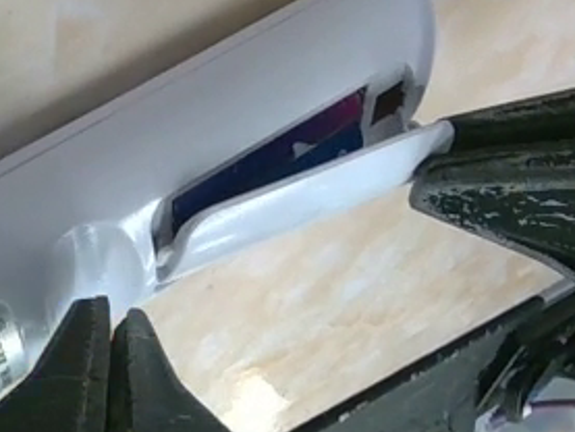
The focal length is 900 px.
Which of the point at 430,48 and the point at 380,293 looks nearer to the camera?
the point at 430,48

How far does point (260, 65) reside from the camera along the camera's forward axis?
15.9 centimetres

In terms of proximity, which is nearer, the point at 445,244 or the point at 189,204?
the point at 189,204

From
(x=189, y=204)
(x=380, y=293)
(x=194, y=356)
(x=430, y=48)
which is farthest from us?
(x=380, y=293)

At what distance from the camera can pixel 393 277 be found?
1.041 feet

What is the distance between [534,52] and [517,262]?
16.0 centimetres

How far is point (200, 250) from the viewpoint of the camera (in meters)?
0.158

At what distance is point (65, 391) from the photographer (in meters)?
0.104

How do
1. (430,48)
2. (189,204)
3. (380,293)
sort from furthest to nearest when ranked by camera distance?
1. (380,293)
2. (430,48)
3. (189,204)

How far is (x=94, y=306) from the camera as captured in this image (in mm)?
142

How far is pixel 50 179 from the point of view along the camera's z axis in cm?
14.0

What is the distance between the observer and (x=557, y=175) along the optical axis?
0.164m

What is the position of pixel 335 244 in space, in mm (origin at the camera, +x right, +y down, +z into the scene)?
(12, 8, 264)

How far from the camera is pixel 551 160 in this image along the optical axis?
16.6 centimetres

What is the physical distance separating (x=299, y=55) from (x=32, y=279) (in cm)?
6.2

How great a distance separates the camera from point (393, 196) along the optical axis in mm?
269

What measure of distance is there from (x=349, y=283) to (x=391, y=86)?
12.4 cm

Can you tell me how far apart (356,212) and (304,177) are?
9.7 centimetres

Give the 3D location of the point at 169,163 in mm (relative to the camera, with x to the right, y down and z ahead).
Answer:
(-20, -9, 150)

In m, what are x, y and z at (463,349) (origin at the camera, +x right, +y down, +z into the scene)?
(0.079, 0.063, 0.444)

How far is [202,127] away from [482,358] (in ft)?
1.159

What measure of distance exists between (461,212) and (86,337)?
0.284 ft
